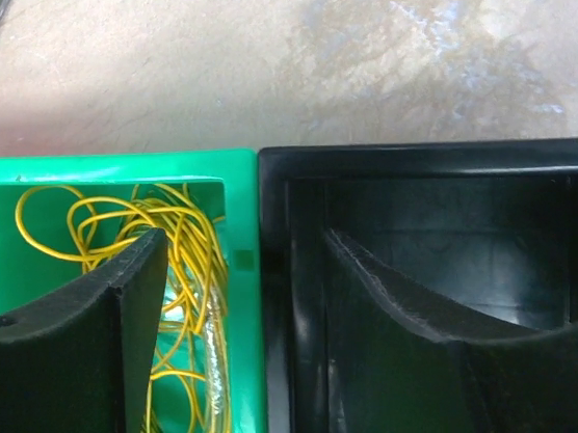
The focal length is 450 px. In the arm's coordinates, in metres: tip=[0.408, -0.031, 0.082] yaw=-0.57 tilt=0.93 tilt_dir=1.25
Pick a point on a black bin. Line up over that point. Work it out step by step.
Black bin: pixel (471, 266)
Spot straight below the gripper: (243, 237)
Offset right in the picture ≈ 0.078 m
Offset up in the picture ≈ -0.016 m
Picture right, in the arm's axes = (cos(yaw), sin(yaw)) = (cos(-0.57), sin(-0.57)) = (0.842, -0.540)
Picture up, in the arm's axes = (-sin(yaw), cos(yaw)) = (0.540, 0.842)
Move = offset right × picture right + offset up × picture up = 0.078 × (0.842, -0.540) + (-0.016) × (0.540, 0.842) = (0.057, -0.056) m
Goal = tip + move = (0.408, -0.031) + (0.057, -0.056) = (0.465, -0.087) m
Length of the move = √(0.057² + (-0.056)²) = 0.080 m
Lined up before moving (within 0.02 m)? 0.080 ≥ 0.02, so no
